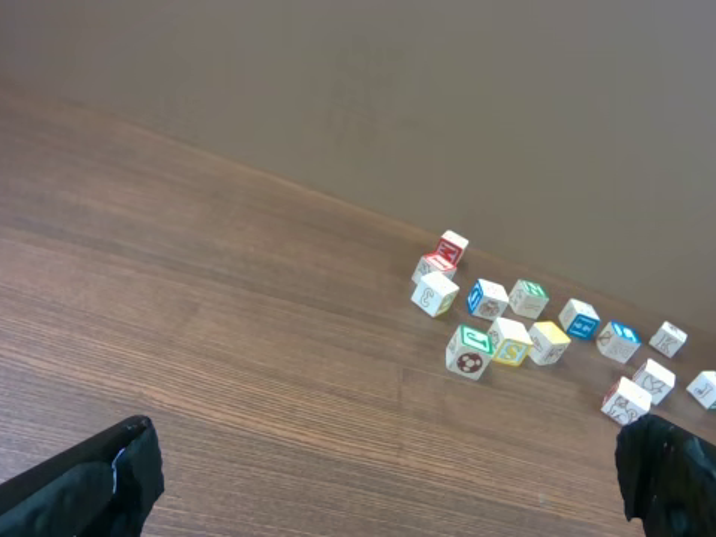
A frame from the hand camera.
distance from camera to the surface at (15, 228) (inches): 14.8
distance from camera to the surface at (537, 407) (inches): 15.9
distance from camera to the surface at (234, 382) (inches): 12.7
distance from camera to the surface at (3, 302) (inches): 12.5
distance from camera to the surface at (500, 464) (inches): 13.2
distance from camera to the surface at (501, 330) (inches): 17.1
